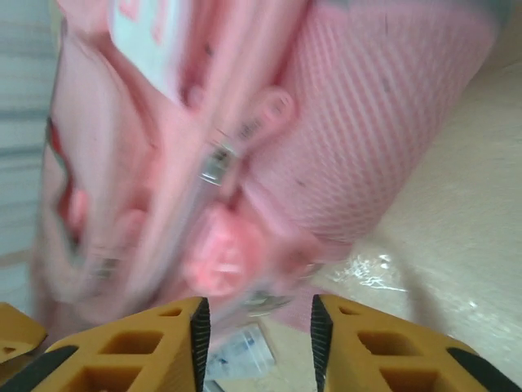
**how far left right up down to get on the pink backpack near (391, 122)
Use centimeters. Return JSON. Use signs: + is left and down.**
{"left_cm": -3.6, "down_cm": -5.2}

